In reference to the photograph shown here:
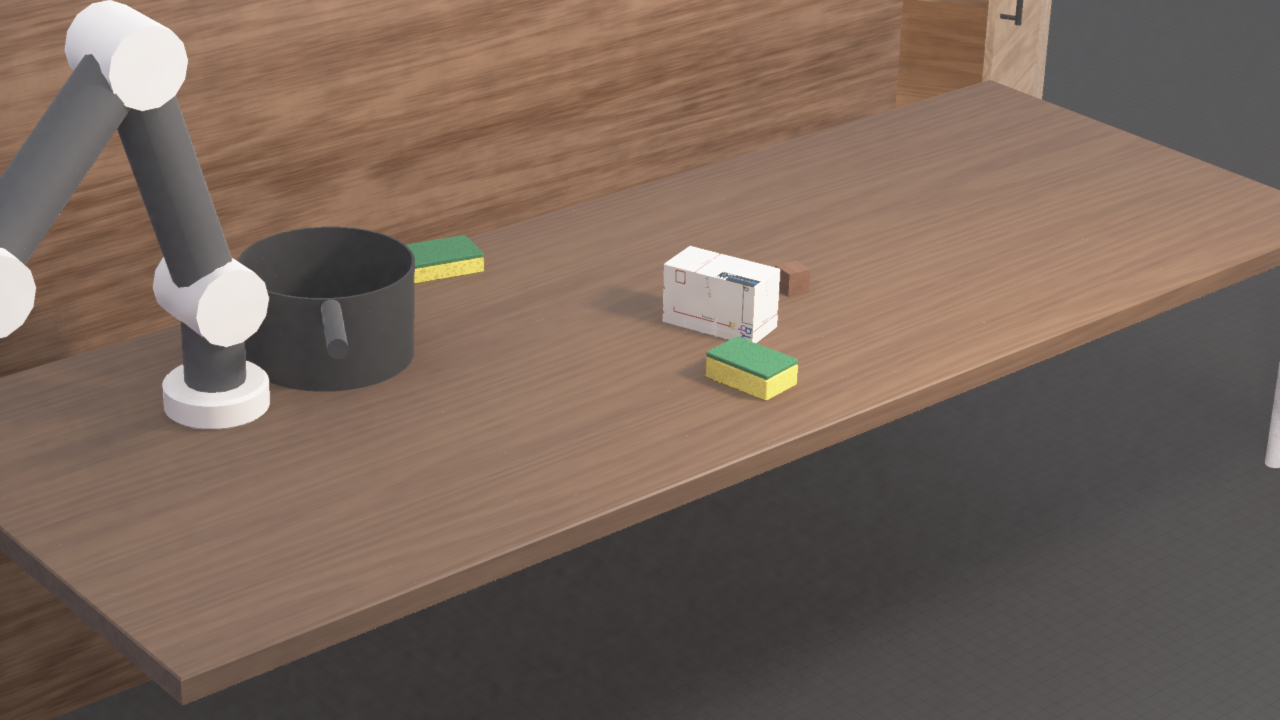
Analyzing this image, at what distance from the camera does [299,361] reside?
2855 mm

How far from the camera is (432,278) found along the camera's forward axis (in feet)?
10.291

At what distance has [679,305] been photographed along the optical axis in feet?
9.935

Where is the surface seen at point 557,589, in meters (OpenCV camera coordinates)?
(-0.118, 0.328, 3.677)

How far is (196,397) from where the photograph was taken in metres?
2.775

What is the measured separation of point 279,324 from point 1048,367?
6.110 ft

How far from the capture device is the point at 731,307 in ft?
9.813

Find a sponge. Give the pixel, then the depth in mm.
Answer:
(446,258), 3137 mm

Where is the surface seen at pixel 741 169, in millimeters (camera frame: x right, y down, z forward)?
(137, -258, 3485)

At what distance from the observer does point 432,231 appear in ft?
11.436

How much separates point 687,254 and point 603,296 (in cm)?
13.1

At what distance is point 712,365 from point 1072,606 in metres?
0.990

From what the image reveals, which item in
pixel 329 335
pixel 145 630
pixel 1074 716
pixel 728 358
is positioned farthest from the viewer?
pixel 1074 716

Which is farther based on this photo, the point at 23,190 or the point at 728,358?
the point at 728,358

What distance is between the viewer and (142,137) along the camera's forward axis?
102.95 inches

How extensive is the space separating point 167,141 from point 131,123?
0.136ft

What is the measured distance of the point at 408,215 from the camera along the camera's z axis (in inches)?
135.75

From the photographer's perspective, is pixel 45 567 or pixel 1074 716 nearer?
pixel 45 567
